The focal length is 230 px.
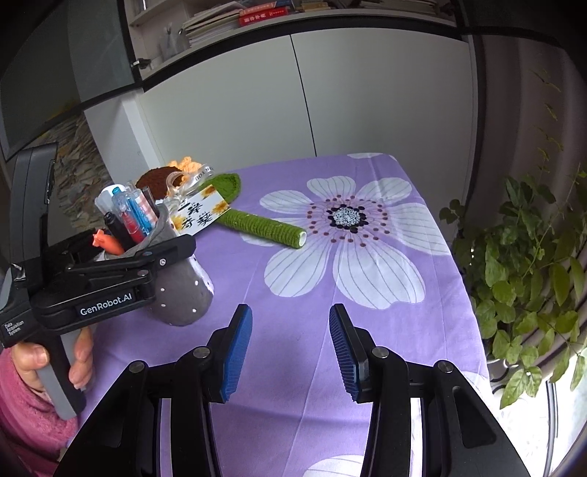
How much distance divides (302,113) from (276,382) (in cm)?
62.2

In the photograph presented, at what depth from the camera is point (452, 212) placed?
0.461 m

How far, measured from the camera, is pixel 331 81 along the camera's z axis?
0.467 metres

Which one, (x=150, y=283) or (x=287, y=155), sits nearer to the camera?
(x=150, y=283)

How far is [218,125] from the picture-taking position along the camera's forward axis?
0.583 meters

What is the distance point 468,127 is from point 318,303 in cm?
72.8

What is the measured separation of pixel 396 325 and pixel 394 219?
5.44 inches

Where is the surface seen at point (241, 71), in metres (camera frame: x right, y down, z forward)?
(-0.137, -0.488, 0.462)

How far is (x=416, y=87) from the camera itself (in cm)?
42.7

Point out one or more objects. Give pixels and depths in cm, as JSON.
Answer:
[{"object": "purple floral tablecloth", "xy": [299, 342], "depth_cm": 16.6}, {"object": "grey felt pen holder", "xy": [182, 290], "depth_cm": 17.3}]

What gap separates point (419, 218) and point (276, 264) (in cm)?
17.8

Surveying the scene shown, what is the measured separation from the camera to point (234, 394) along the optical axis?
0.141 meters

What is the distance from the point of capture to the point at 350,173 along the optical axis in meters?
0.354

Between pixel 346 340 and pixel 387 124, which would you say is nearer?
pixel 346 340

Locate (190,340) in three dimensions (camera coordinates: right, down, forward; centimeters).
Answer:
(-9.4, 8.3, 18.3)

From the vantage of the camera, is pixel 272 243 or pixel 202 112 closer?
pixel 272 243

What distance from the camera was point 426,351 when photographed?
0.440 feet

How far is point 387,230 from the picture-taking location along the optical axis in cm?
23.8
